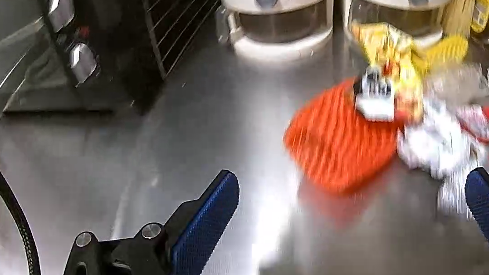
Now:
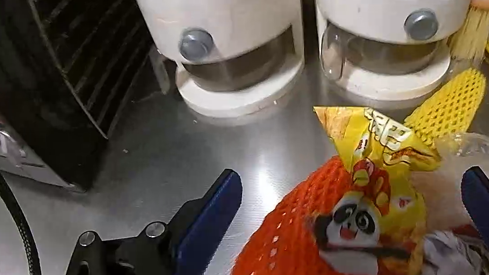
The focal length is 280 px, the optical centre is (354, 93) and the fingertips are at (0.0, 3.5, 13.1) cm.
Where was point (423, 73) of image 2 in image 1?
[421, 38]
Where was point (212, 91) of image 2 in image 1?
[261, 42]
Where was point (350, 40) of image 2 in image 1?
[369, 8]
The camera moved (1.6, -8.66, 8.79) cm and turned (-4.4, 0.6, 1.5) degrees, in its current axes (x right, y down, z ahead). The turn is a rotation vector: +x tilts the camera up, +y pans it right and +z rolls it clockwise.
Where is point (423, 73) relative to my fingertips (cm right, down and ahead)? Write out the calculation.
Match in image 1: (421, 38)
Lens distortion: small
With the camera's turn undone = (421, 38) rotated by (4.4, -0.6, -1.5) degrees = (417, 14)
Parallax in y = 14 − 73 = -59 px
Pixels from centre = 14 − 93 = -79 px
Depth = (focal length × move down − pixels from centre × move ahead) / parallax = (280 × (-8.66) − (-79) × 8.79) / (-59) = (-2424.8 − (-694.41)) / (-59) = -1730.39 / (-59) = 29.3 cm
Right of the camera ≈ 7.4 cm
Down from the camera ≈ -2.1 cm
From the fingertips = (right, down, depth) − fingertips = (7.4, -2.1, 29.3) − (0.0, 3.5, 13.1) = (7.4, -5.6, 16.2) cm
Would closing now pinch that exact spot? no
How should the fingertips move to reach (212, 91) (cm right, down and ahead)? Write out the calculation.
Match in image 1: (261, 42)
Lens distortion: large, but it mostly cancels out here
With the camera's turn undone = (261, 42) rotated by (4.4, -0.6, -1.5) degrees = (255, 22)
Parallax in y = 22 − 91 = -69 px
Pixels from centre = 22 − 93 = -71 px
Depth = (focal length × move down − pixels from centre × move ahead) / parallax = (280 × (-8.66) − (-71) × 8.79) / (-69) = (-2424.8 − (-624.09)) / (-69) = -1800.71 / (-69) = 26.1 cm
Right of the camera ≈ -14.6 cm
Down from the camera ≈ -0.1 cm
From the fingertips = (right, down, depth) − fingertips = (-14.6, -0.1, 26.1) − (0.0, 3.5, 13.1) = (-14.6, -3.6, 13.0) cm
Would closing now pinch that exact spot? no
